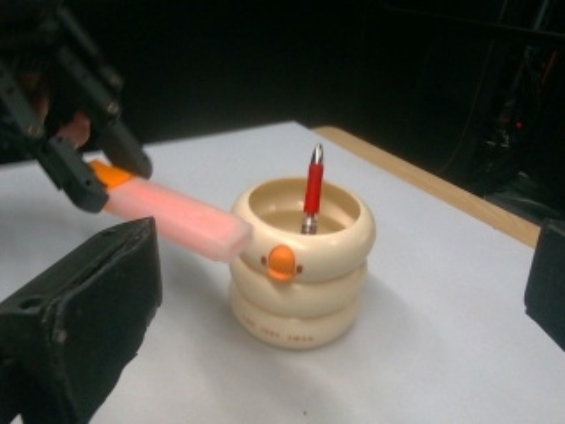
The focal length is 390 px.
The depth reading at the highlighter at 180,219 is 7.5 in.
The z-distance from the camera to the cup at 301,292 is 9.6 in.
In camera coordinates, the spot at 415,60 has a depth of 56.9 in.
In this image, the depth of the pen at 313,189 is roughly 11.3 in.
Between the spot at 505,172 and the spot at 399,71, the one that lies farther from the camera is the spot at 505,172.
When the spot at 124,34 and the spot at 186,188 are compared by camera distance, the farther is the spot at 124,34.
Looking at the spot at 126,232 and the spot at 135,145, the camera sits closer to the spot at 126,232.
